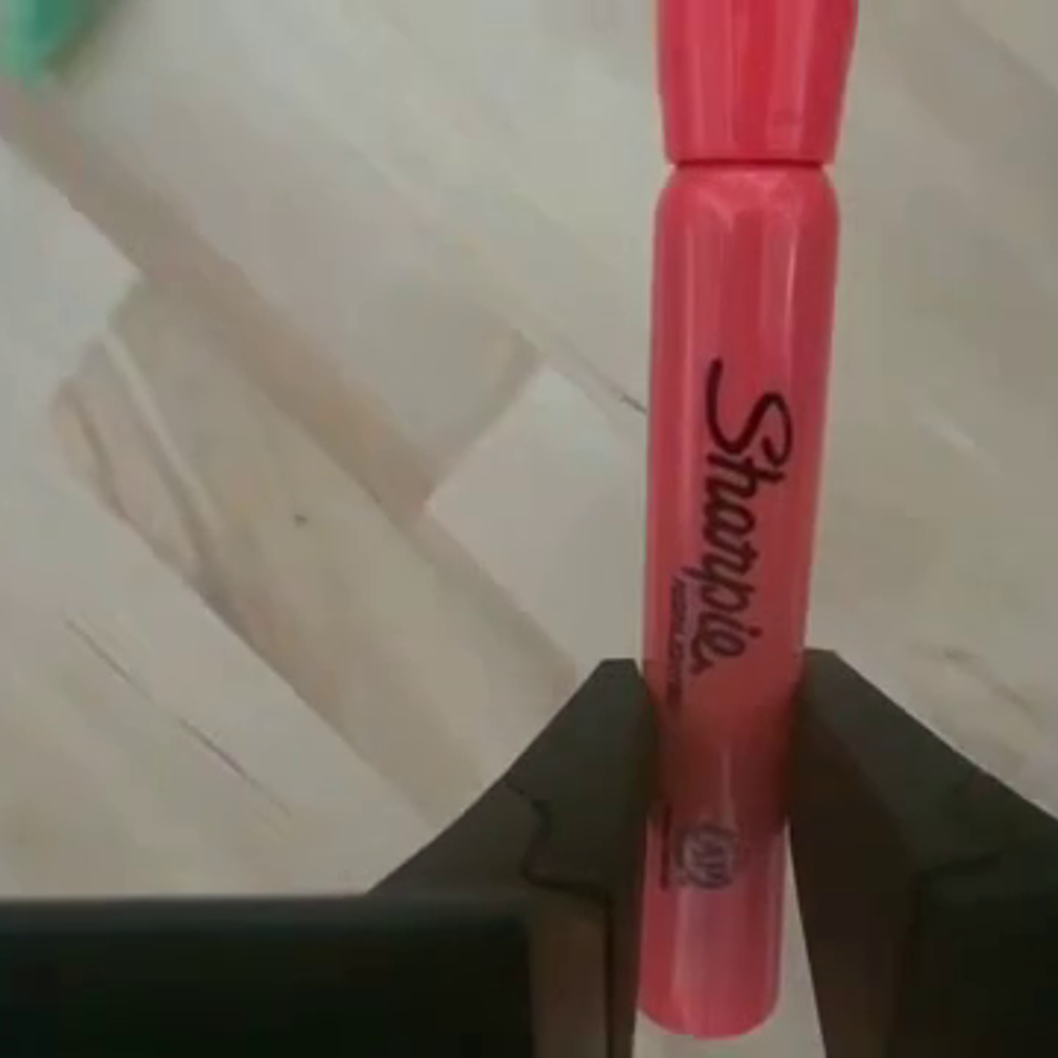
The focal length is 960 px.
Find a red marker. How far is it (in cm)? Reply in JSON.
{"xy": [756, 54], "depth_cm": 7.7}
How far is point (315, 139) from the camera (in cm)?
18.9
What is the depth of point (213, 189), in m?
0.195
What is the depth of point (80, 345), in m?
0.208
